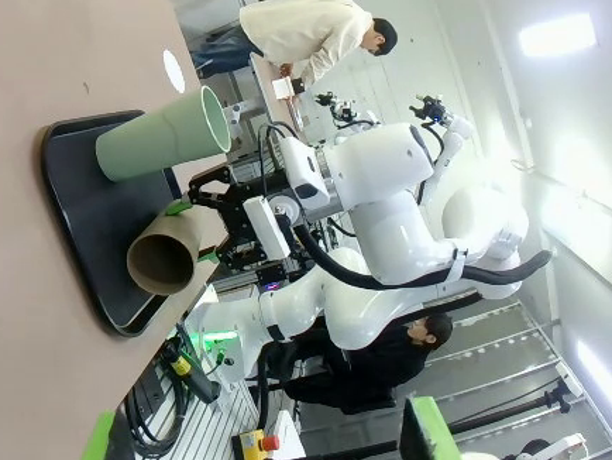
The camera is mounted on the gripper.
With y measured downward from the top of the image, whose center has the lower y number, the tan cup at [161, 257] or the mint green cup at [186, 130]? the mint green cup
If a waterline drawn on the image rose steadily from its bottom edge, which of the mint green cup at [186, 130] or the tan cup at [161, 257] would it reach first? the tan cup
